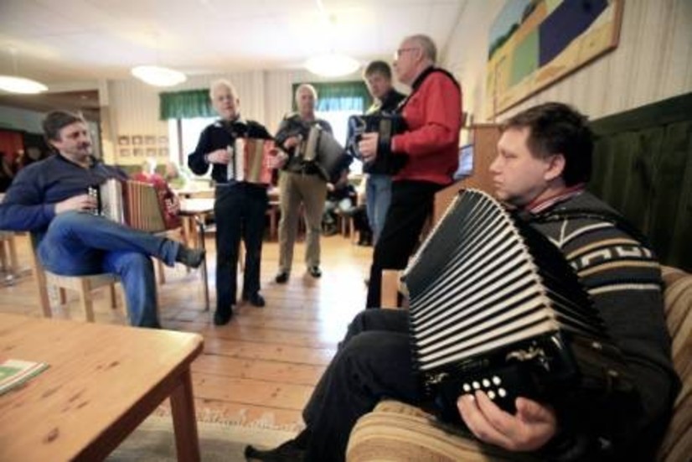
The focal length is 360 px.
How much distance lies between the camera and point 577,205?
74 centimetres

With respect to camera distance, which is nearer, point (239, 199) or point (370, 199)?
point (239, 199)

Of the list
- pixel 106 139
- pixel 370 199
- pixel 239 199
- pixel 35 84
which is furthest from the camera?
pixel 106 139

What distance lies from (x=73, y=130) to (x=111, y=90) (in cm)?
491

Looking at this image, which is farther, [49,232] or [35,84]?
[35,84]

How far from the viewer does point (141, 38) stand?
387cm

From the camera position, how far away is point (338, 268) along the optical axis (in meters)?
3.26

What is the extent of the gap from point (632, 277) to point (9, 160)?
423 inches

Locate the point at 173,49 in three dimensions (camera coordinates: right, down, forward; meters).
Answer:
(-2.07, -2.17, 4.26)

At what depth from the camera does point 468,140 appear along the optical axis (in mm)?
2727

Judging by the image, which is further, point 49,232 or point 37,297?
point 37,297

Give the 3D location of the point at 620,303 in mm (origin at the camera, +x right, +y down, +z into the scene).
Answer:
(452, 119, 587)

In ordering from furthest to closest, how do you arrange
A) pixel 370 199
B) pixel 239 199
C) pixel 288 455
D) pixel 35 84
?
pixel 35 84
pixel 370 199
pixel 239 199
pixel 288 455

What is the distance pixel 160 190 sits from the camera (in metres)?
1.94

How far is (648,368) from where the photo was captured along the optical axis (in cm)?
54

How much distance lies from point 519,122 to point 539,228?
0.91 ft

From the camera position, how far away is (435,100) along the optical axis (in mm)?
1474

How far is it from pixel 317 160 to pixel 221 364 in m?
1.35

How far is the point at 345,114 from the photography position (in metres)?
5.34

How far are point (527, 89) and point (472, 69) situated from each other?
1.60m

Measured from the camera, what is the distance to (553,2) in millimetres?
1383

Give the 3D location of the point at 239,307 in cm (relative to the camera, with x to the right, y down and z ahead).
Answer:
(-69, 49, 231)

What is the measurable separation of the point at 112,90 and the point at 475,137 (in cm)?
621
